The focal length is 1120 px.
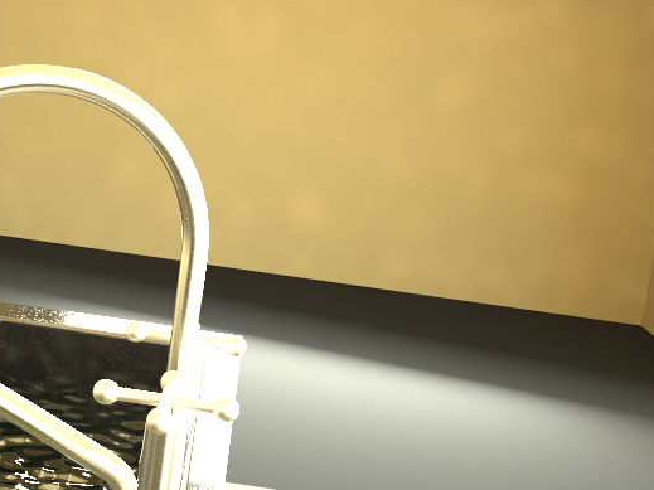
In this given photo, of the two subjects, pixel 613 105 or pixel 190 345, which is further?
pixel 613 105

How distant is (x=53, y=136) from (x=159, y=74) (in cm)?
67

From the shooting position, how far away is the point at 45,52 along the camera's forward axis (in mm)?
5827

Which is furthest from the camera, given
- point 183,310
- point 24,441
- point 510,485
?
point 510,485

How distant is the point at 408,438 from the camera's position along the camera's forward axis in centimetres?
382

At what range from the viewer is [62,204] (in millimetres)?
5978

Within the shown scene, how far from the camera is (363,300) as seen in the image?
5.80 m

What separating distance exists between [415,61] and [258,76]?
0.83 meters

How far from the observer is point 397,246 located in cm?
610

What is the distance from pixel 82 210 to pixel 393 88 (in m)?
1.80

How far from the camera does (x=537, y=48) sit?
19.5 ft

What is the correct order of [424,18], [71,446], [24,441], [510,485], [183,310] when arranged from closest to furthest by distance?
[183,310] → [71,446] → [24,441] → [510,485] → [424,18]

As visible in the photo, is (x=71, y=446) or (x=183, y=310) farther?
(x=71, y=446)

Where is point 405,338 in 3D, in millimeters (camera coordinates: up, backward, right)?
(-418, -5155, 348)

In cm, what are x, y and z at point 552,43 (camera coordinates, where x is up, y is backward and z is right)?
(106, -594, 118)

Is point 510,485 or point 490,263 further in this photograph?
point 490,263

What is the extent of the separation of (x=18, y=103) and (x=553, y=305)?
10.1 ft

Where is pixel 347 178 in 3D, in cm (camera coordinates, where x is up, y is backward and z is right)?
(36, -602, 11)

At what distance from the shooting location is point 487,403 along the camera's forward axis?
4.36m

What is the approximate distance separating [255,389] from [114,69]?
2.47 meters

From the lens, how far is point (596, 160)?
6057 millimetres

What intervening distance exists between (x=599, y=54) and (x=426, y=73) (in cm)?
90

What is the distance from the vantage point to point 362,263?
240 inches
